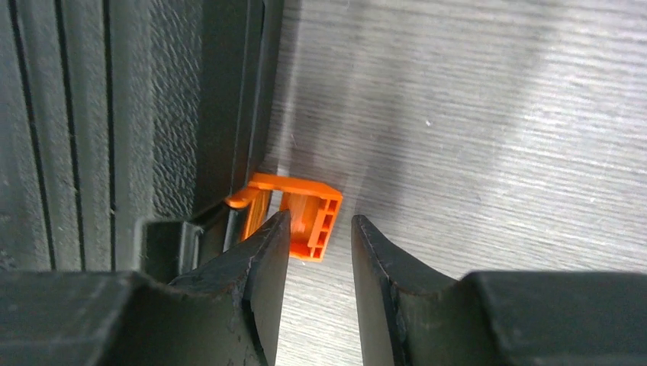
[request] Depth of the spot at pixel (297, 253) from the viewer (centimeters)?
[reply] 15.3 centimeters.
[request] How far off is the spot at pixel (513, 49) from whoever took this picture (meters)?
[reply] 0.115 meters.
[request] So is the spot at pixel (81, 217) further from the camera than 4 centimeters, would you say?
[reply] Yep.
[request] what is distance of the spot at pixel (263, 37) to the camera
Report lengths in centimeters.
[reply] 10.3 centimeters.
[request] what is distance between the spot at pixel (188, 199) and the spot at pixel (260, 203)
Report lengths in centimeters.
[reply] 5.3 centimeters.
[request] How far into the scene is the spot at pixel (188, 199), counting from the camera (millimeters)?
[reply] 90 millimeters.
